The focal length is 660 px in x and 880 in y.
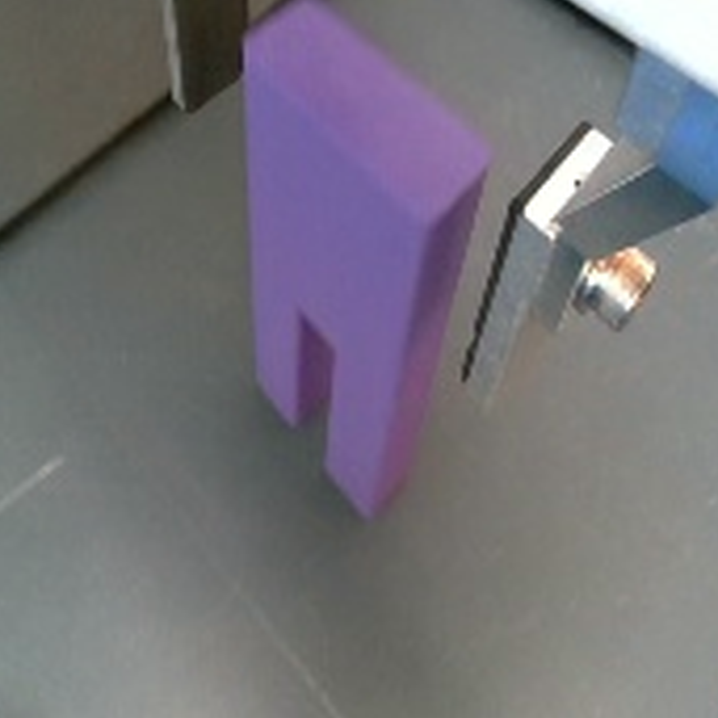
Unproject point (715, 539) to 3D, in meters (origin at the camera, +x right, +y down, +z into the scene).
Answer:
(0.108, 0.041, 0.211)

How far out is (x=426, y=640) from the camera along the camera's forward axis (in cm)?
18.8

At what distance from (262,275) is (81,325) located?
0.271ft

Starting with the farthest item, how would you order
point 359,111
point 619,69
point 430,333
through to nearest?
point 619,69 > point 430,333 > point 359,111

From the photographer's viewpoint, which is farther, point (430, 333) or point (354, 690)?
point (354, 690)

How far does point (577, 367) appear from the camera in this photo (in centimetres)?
23.3

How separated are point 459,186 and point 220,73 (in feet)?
0.224

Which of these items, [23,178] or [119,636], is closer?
[119,636]

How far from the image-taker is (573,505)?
0.691 ft

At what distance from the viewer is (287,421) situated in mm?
213

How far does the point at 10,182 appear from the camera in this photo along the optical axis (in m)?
0.226

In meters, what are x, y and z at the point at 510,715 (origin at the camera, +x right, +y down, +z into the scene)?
(0.040, 0.072, 0.182)

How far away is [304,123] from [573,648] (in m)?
0.134

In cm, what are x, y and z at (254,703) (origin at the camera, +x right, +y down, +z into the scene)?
(-2.8, 6.9, 17.6)

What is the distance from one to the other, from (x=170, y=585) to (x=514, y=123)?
196mm

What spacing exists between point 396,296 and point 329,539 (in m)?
0.081

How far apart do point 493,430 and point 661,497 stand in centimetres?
5.3

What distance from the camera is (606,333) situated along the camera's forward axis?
0.240m

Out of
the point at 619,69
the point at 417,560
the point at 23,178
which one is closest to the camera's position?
the point at 417,560

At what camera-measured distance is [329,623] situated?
187mm

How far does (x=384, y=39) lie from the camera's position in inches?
11.76

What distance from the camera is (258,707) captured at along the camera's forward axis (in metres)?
0.176

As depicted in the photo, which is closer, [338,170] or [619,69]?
[338,170]
